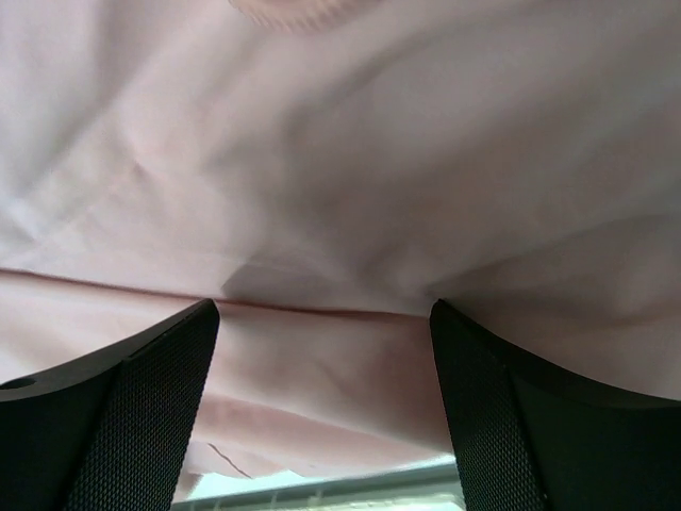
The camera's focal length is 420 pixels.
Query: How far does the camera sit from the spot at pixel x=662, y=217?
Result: 11 cm.
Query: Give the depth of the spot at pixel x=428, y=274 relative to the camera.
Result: 14 cm.
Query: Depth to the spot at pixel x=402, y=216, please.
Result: 13 cm.
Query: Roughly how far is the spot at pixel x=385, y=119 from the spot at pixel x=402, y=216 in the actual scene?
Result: 3 cm.
